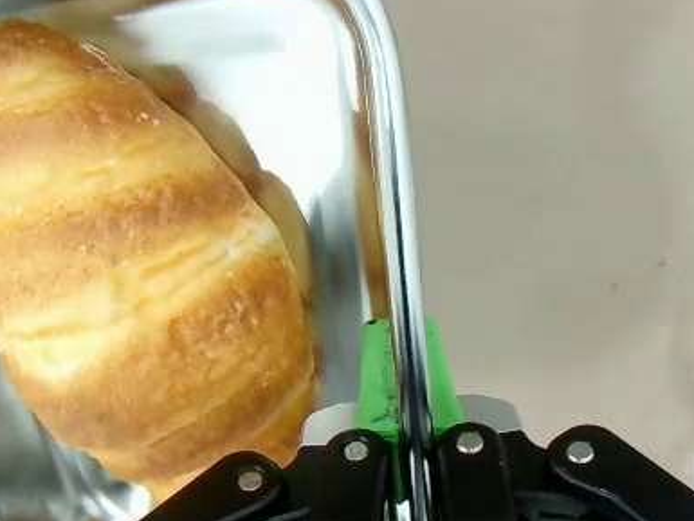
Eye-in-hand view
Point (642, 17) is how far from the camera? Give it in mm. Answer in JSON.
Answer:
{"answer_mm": 246}
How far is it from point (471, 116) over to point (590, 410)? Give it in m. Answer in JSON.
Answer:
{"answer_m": 0.177}
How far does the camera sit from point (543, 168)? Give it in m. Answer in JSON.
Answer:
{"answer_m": 0.284}
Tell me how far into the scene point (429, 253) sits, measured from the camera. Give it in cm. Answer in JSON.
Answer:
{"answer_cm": 31.2}
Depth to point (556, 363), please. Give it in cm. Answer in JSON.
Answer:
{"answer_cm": 32.8}
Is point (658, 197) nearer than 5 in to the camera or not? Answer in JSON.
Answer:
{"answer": false}
